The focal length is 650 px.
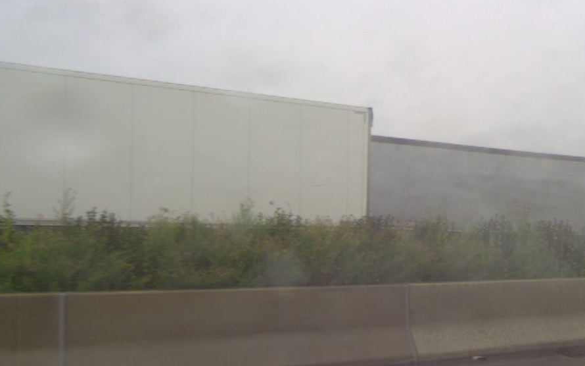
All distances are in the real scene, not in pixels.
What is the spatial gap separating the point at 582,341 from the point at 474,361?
180 cm

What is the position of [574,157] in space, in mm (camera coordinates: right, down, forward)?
(10775, -995, 23736)

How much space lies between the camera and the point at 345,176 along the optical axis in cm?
1530

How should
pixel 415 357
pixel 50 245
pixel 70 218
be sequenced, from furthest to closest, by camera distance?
pixel 70 218
pixel 415 357
pixel 50 245

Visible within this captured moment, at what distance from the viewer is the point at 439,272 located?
25.1ft

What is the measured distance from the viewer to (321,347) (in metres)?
6.65

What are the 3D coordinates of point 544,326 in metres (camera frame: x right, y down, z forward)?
(3.19, 1.74, 7.79)

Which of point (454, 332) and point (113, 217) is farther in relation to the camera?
point (113, 217)

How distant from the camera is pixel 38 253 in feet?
21.0

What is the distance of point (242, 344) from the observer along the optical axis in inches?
251

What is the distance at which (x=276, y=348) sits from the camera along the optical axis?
6552 millimetres

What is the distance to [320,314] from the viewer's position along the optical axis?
6.79 meters

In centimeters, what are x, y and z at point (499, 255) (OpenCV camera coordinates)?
(275, 92, 830)

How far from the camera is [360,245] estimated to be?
292 inches

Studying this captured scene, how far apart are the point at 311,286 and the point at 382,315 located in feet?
2.87

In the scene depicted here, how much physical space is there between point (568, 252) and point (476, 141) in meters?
12.7

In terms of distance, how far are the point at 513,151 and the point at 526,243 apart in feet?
48.9

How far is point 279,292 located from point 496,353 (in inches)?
116

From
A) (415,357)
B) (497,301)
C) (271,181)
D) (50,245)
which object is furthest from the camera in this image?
(271,181)

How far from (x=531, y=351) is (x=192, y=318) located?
13.7 ft

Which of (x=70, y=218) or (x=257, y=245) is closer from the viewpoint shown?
(x=257, y=245)

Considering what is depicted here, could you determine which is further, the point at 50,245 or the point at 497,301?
the point at 497,301

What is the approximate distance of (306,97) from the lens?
15039 mm
